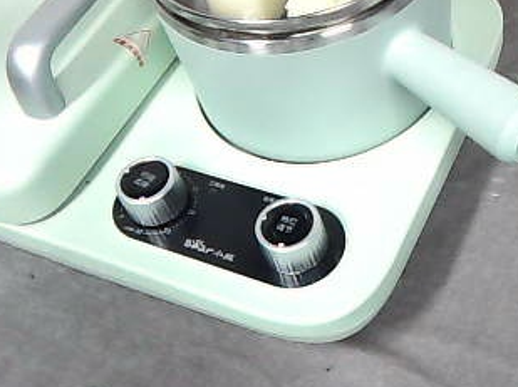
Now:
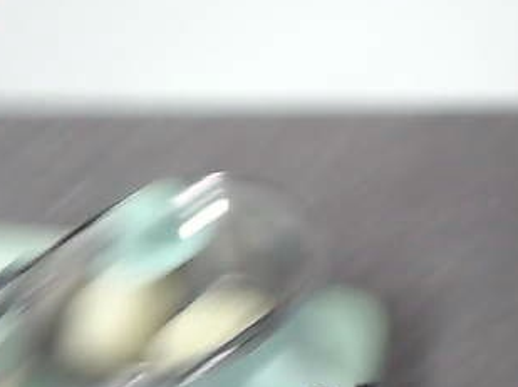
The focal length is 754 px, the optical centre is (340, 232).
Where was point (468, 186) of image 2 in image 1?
out of view
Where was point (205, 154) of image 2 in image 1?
out of view
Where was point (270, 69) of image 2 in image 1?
out of view
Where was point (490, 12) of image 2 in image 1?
out of view
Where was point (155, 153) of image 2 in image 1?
out of view
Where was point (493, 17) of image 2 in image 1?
out of view
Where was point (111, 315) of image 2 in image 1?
out of view
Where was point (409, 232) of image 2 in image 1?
out of view
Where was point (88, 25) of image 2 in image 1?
out of view
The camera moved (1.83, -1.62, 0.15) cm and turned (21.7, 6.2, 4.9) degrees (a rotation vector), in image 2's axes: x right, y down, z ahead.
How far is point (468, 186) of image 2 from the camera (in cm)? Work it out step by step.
Match in image 1: out of view, so can't triangulate
Depth ~ 68.4 cm
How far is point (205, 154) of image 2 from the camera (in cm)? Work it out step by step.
Match in image 1: out of view, so can't triangulate
Depth ~ 80.3 cm
